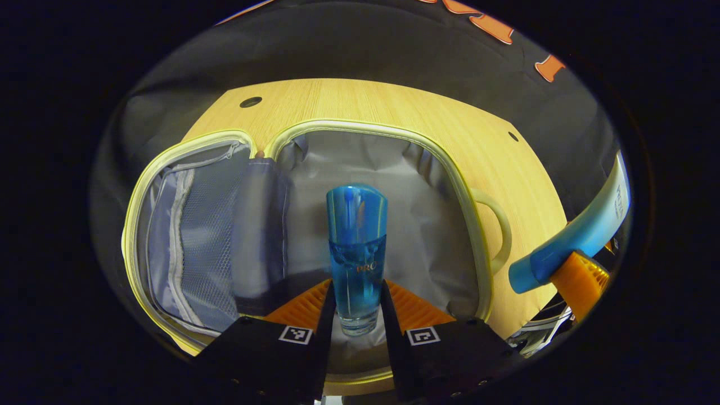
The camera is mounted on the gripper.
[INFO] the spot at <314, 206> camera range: 22 cm
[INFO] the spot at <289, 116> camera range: 31 cm
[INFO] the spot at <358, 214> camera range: 10 cm
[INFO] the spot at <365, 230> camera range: 10 cm
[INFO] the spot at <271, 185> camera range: 16 cm
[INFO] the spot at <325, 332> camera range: 7 cm
